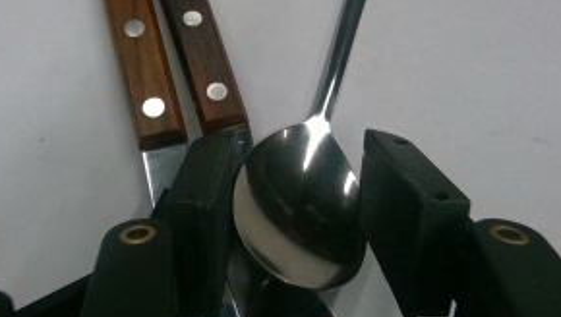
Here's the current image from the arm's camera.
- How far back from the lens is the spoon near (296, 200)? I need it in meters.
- 0.092 meters
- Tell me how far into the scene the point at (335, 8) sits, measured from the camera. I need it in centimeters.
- 14.6 centimeters
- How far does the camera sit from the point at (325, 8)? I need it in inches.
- 5.7 inches
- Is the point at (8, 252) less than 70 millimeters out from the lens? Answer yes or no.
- no
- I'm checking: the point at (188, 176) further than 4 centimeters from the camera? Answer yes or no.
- yes
